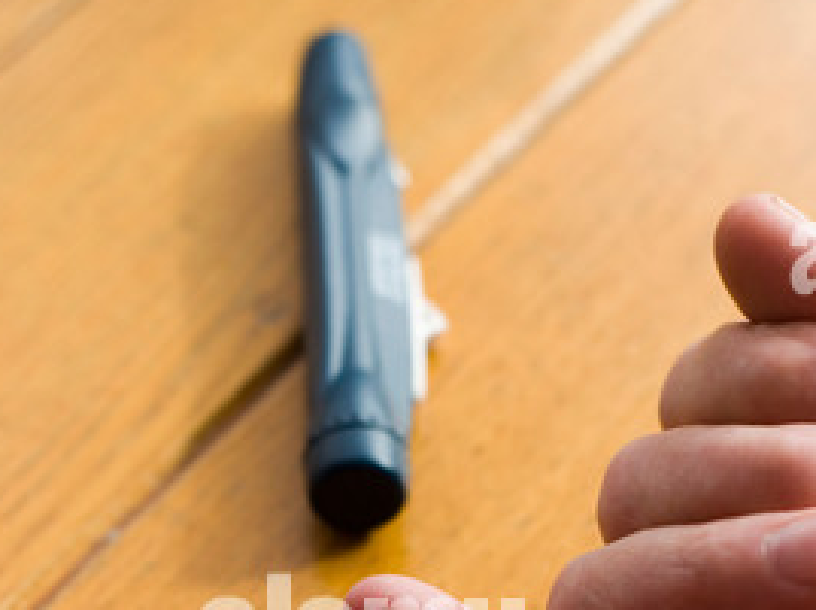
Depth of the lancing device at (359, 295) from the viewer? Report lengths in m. Its depth is about 0.479 m.
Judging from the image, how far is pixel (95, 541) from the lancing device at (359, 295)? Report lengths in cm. Best guess: 6.7 cm.
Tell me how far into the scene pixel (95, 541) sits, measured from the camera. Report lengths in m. It's roughly 0.464 m from the lens.
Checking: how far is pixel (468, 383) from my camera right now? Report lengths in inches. Close to 18.9 in.
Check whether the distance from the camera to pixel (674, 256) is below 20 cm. no
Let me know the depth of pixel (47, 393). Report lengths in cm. About 48.7 cm.
